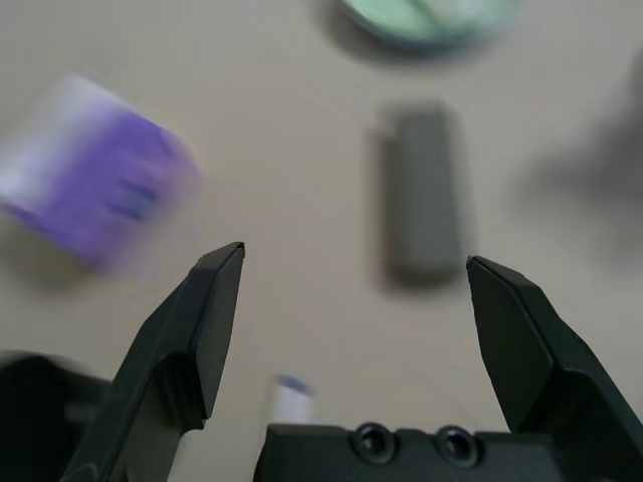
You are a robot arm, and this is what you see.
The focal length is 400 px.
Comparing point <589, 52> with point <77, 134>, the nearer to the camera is point <77, 134>.
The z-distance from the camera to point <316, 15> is 44.5cm.
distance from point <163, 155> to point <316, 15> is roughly 25.3cm
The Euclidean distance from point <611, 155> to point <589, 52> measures 13.2cm.
